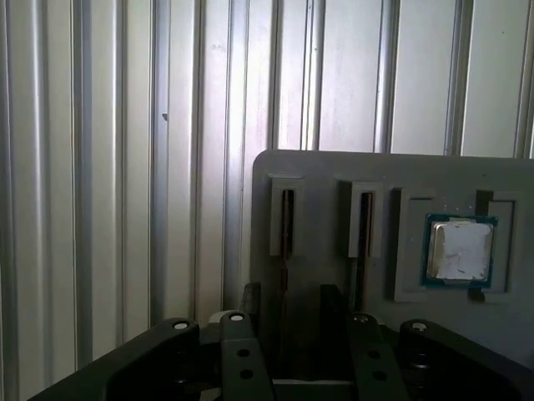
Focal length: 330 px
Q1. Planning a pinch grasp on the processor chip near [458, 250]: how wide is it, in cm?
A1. 3.3

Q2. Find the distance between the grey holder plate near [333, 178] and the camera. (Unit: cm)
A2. 16.7

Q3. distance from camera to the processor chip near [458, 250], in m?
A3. 0.162

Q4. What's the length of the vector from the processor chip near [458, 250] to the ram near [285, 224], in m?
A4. 0.089

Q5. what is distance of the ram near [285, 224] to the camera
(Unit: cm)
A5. 14.8

